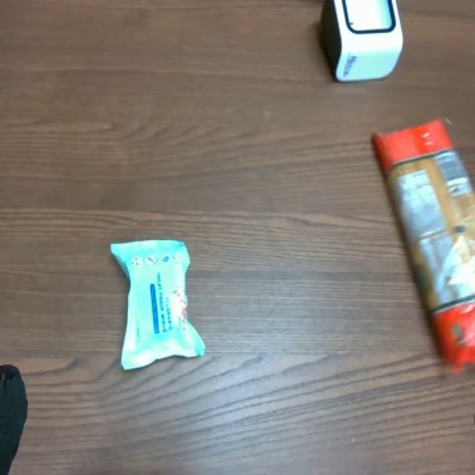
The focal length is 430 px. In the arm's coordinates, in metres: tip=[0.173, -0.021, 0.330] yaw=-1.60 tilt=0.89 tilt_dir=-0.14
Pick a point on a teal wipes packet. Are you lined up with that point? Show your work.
Teal wipes packet: at (161, 337)
Spot straight below the gripper: (190, 424)
Offset right in the image ≈ -0.033 m
Offset up in the image ≈ 0.073 m
Image right, in the arm's axes = (cos(yaw), sin(yaw)) = (cos(-1.60), sin(-1.60)) = (-0.029, -1.000)
Image up, in the arm's axes = (-sin(yaw), cos(yaw)) = (1.000, -0.029)
Move = offset right × image right + offset up × image up = -0.033 × (-0.029, -1.000) + 0.073 × (1.000, -0.029) = (0.074, 0.031) m
New position = tip + move = (0.173, -0.021) + (0.074, 0.031) = (0.247, 0.010) m
Length of the move = √(0.074² + 0.031²) = 0.080 m
Lined up (within 0.02 m)? 0.080 ≥ 0.02, so no
